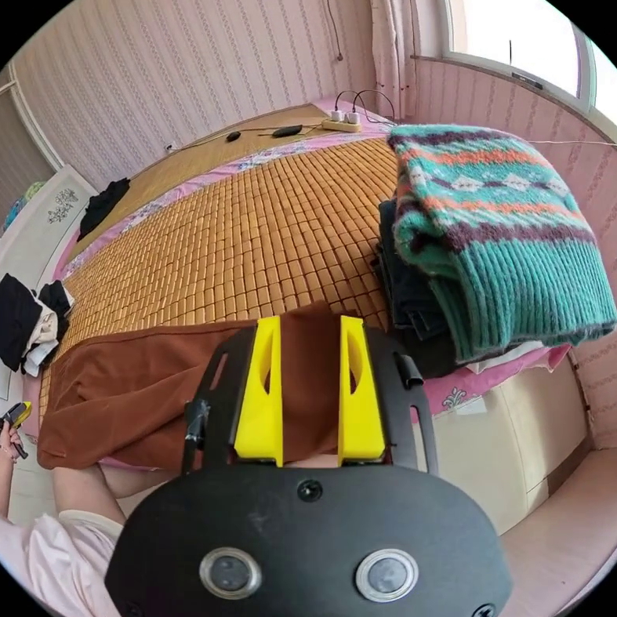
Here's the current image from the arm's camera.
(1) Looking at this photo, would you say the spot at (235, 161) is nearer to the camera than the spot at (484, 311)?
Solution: No.
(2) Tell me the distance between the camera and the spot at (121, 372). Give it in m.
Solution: 0.308
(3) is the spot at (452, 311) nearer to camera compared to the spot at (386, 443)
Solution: No.
